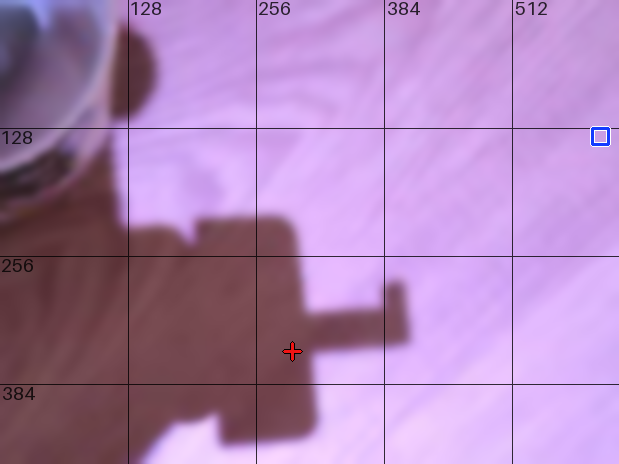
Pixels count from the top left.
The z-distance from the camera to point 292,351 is 27.6 centimetres.
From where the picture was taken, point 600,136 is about 30.8 centimetres away.
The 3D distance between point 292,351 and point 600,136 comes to 12.8 centimetres.
